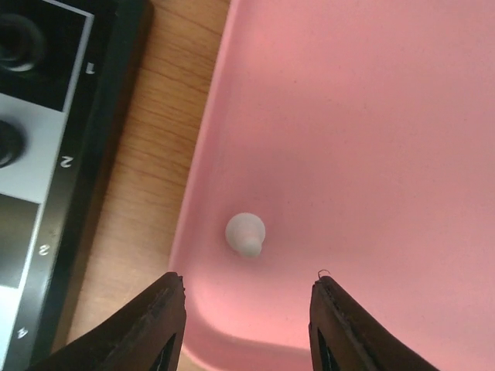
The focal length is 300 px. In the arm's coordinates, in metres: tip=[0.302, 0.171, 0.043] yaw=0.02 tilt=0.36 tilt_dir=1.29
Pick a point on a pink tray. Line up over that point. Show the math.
Pink tray: pixel (348, 129)
Going straight down, the gripper lands at: (243, 260)
Error right in the picture ≈ 0.042 m
Error up in the picture ≈ 0.053 m
Picture right, in the arm's axes = (cos(yaw), sin(yaw)) = (cos(0.02), sin(0.02)) = (1.000, 0.020)
Picture up, in the arm's axes = (-sin(yaw), cos(yaw)) = (-0.020, 1.000)
Move = error right × picture right + error up × picture up = 0.042 × (1.000, 0.020) + 0.053 × (-0.020, 1.000) = (0.041, 0.054) m
Target = tip + move = (0.302, 0.171) + (0.041, 0.054) = (0.343, 0.225) m
Distance to move = √(0.041² + 0.054²) = 0.068 m
Lined up before moving (within 0.02 m)? 0.068 ≥ 0.02, so no
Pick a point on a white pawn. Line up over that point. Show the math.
White pawn: pixel (244, 231)
Going straight down, the gripper lands at: (243, 260)
Error right in the picture ≈ -0.001 m
Error up in the picture ≈ 0.015 m
Picture right, in the arm's axes = (cos(yaw), sin(yaw)) = (cos(0.02), sin(0.02)) = (1.000, 0.020)
Picture up, in the arm's axes = (-sin(yaw), cos(yaw)) = (-0.020, 1.000)
Move = error right × picture right + error up × picture up = -0.001 × (1.000, 0.020) + 0.015 × (-0.020, 1.000) = (-0.001, 0.015) m
Target = tip + move = (0.302, 0.171) + (-0.001, 0.015) = (0.301, 0.186) m
Distance to move = √((-0.001)² + 0.015²) = 0.015 m
Lined up before moving (within 0.02 m)? 0.015 < 0.02, so yes
